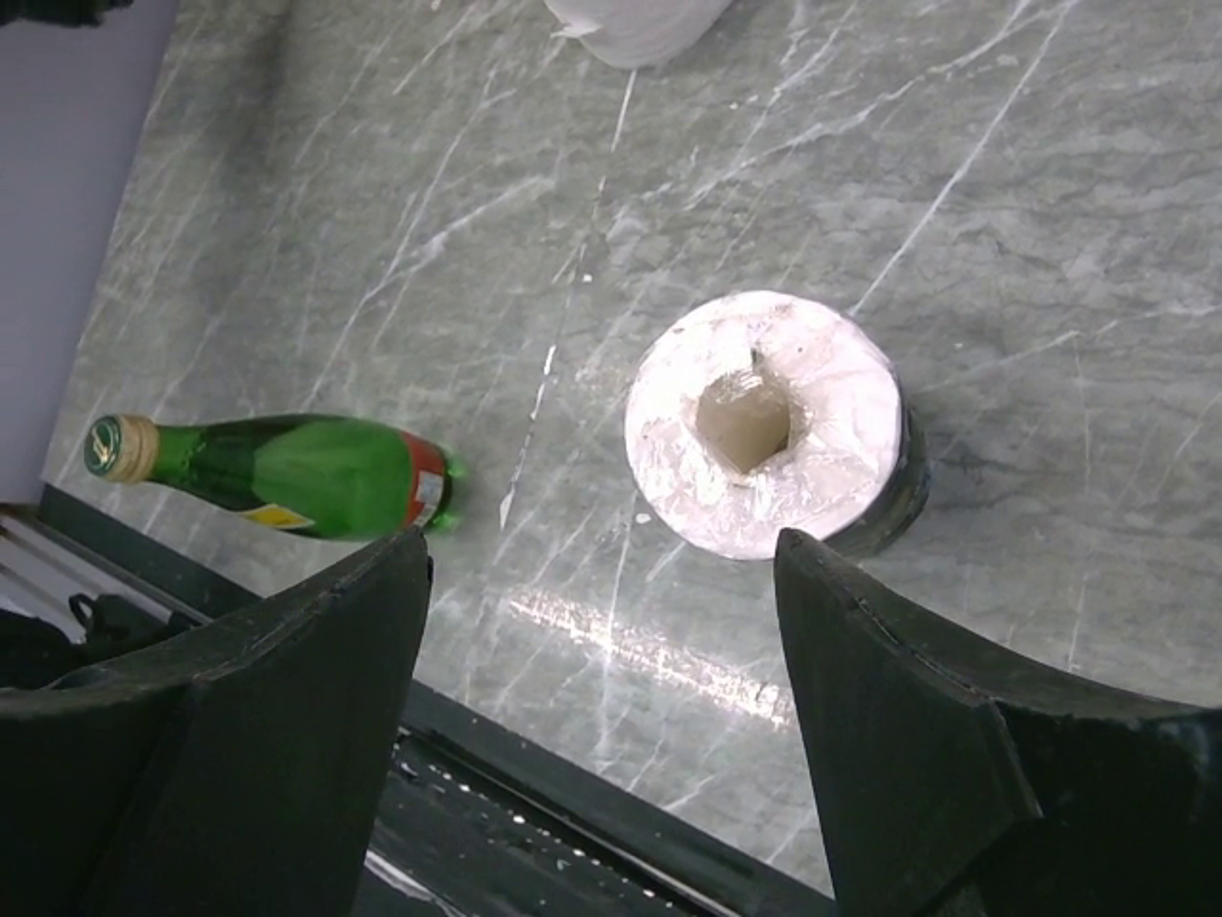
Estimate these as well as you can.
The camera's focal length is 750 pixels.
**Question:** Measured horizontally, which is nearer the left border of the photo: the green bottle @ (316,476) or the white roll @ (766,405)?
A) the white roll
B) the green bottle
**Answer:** B

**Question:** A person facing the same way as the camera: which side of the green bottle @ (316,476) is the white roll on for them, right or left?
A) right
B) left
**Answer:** A

